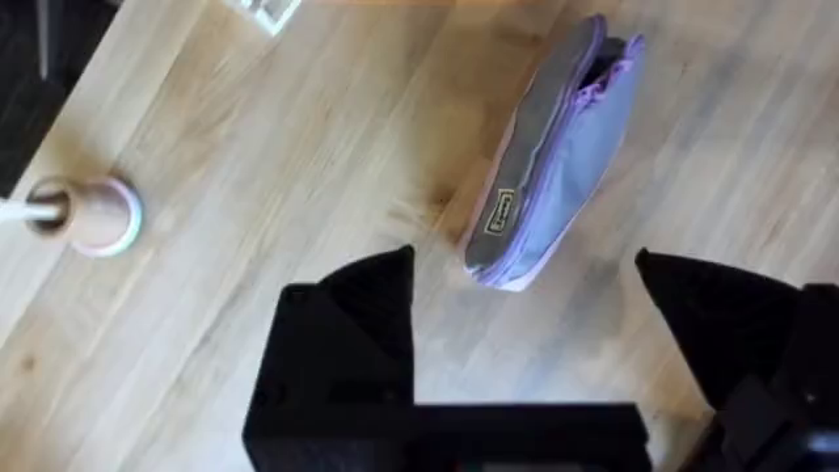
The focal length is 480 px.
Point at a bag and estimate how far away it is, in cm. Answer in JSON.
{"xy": [564, 137], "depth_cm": 35.3}
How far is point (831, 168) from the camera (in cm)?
40.3
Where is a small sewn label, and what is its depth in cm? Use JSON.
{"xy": [496, 222], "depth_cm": 38.0}
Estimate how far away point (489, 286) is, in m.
0.437
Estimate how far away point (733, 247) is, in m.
0.411
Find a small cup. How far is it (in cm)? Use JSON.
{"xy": [100, 220], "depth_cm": 44.8}
